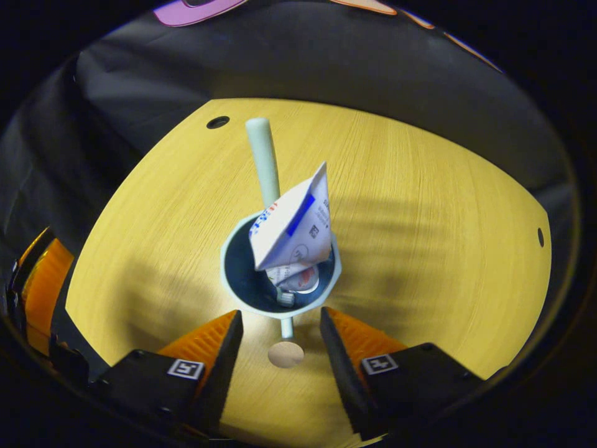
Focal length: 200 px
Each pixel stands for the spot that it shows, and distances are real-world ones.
How far does the spot at pixel (323, 124) sit from the spot at pixel (157, 294)? 496 mm.
Compute the depth of the spot at pixel (385, 360) in camera coordinates. 66 mm.
Tell me if the spot at pixel (157, 294) is nearer to the camera than 600 mm. True or false? True.
Which is nearest the camera out of the spot at pixel (176, 131) and the spot at pixel (369, 157)? The spot at pixel (369, 157).
In this picture, how far from the camera is the spot at pixel (114, 203)? 348 mm.
